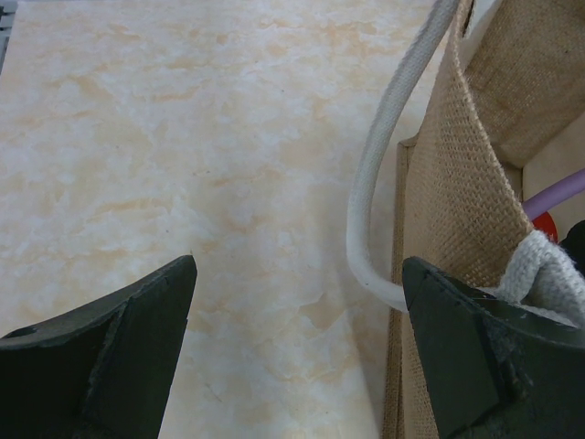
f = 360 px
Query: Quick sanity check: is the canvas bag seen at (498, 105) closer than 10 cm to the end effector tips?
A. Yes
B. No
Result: B.
